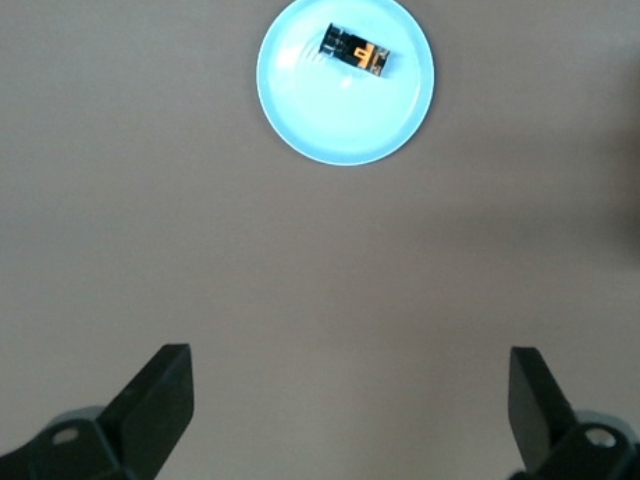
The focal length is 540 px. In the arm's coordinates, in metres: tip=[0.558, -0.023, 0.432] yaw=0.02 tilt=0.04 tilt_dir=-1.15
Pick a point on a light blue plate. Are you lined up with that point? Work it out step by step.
Light blue plate: at (344, 114)
Going straight down, the gripper lands at: (369, 180)
Offset right in the picture ≈ -0.025 m
Offset up in the picture ≈ 0.074 m
Picture right, in the arm's axes = (cos(yaw), sin(yaw)) = (cos(0.02), sin(0.02)) = (1.000, 0.020)
Picture up, in the arm's axes = (-sin(yaw), cos(yaw)) = (-0.020, 1.000)
Move = offset right · picture right + offset up · picture up = -0.025 · (1.000, 0.020) + 0.074 · (-0.020, 1.000) = (-0.026, 0.073) m
Target = tip + move = (0.558, -0.023) + (-0.026, 0.073) = (0.532, 0.050) m
Length of the move = √((-0.026)² + 0.073²) = 0.077 m
Lined up (within 0.02 m)? 0.077 ≥ 0.02, so no
